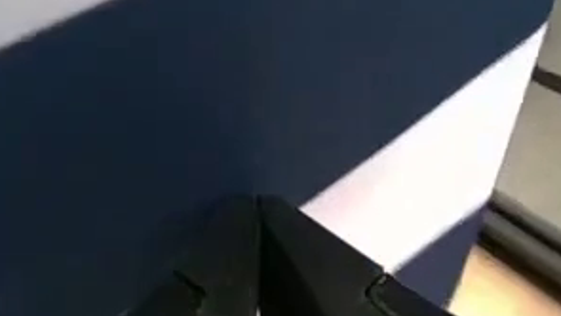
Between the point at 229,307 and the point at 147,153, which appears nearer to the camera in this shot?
the point at 229,307

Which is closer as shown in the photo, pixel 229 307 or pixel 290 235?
pixel 229 307

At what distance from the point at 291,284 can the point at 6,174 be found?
0.127 feet

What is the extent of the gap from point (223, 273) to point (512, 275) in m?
0.251

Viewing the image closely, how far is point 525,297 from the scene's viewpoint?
0.941 ft

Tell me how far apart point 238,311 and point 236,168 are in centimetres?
4.0

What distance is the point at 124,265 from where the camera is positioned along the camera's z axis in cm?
9.7

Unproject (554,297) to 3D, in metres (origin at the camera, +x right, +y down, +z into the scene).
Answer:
(0.115, 0.059, 0.285)

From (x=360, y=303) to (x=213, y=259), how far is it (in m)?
0.019

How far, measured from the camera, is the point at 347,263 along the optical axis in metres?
0.078

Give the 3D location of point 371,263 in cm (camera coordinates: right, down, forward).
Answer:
(1.1, 1.3, 7.9)

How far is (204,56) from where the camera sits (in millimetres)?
87

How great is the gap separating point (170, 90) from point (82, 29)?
0.017 meters

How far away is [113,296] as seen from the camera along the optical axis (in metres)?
0.100

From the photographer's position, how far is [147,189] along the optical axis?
0.303ft

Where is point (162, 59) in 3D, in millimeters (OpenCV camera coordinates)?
(-16, -13, 82)

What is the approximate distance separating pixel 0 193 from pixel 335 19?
0.192ft

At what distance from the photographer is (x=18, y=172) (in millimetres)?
75

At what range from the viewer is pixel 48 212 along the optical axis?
8.2 cm

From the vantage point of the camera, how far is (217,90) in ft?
0.299
